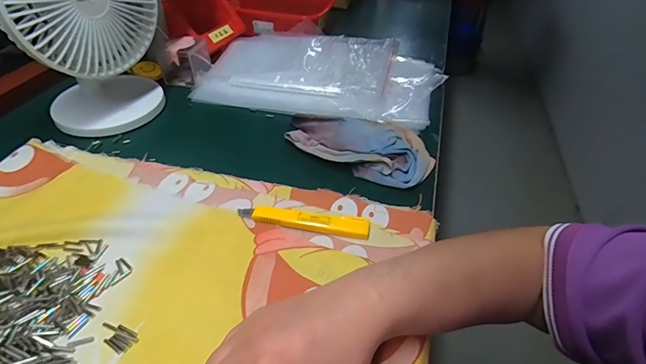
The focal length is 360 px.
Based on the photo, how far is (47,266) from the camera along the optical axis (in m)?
0.310

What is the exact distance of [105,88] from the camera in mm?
512

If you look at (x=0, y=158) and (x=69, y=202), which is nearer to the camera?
(x=69, y=202)

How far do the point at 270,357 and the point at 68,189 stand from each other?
306 mm

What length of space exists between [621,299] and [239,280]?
0.278m

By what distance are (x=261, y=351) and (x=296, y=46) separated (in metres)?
0.487

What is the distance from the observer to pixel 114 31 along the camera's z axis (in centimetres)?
41.7

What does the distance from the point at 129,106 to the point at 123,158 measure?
0.102 metres

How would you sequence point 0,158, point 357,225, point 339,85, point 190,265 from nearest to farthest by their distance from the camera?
point 190,265
point 357,225
point 0,158
point 339,85

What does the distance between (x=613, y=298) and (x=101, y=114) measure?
56.2 cm

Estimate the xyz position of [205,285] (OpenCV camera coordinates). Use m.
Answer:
(-0.097, 0.085, 0.300)

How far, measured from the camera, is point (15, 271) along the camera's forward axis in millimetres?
304

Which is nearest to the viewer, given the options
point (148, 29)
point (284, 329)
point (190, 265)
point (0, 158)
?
point (284, 329)

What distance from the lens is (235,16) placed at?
24.82 inches

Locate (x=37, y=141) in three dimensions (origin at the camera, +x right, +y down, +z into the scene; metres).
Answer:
(-0.322, -0.045, 0.409)

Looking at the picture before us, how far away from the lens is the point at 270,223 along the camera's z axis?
1.155 ft

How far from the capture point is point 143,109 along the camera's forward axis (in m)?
0.477

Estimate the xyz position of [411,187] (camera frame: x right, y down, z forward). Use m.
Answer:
(0.097, 0.006, 0.397)

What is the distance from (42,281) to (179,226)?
11.0cm

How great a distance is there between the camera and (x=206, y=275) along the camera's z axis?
1.005 ft

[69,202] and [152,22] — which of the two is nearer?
[69,202]

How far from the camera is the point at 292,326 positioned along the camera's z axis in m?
0.216

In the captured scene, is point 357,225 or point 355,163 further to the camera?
point 355,163
